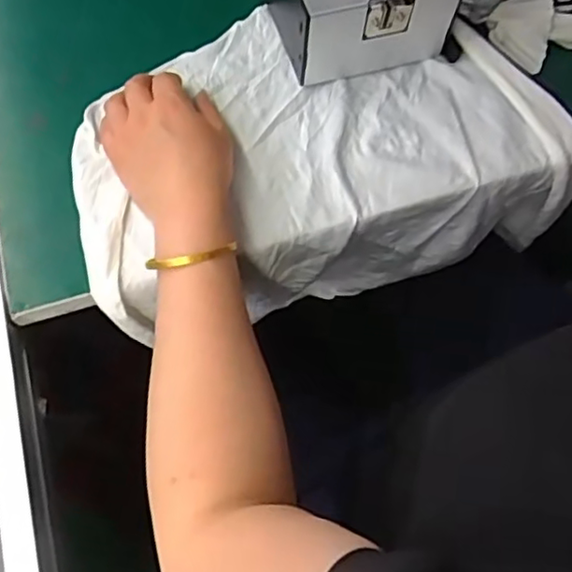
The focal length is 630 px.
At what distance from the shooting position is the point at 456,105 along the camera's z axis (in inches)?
20.46

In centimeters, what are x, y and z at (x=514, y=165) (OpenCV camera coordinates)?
(17.4, -9.4, 49.9)

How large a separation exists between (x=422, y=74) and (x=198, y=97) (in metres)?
0.190

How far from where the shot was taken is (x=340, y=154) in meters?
0.499

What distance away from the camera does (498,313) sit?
0.995 m

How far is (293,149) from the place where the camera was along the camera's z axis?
500mm

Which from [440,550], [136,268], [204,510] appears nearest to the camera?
[440,550]

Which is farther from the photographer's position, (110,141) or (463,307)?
(463,307)

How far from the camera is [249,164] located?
0.480m

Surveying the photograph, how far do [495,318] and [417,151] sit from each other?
56.2cm

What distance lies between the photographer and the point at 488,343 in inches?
39.11

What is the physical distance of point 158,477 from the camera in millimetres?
342

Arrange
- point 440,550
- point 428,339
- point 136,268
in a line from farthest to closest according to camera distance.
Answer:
point 428,339
point 136,268
point 440,550

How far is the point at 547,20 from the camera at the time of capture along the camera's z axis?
0.541 metres

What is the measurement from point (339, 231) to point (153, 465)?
221mm

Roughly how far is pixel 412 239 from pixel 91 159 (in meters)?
0.278

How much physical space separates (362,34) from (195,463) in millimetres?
343

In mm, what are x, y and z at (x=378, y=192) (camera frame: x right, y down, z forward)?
(69, -73, 484)

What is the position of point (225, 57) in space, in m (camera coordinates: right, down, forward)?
(-0.053, -0.201, 0.534)

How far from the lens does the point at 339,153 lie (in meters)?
0.497

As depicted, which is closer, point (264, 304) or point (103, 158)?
point (103, 158)

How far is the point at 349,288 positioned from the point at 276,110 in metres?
0.202

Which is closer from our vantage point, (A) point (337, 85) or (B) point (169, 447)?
(B) point (169, 447)
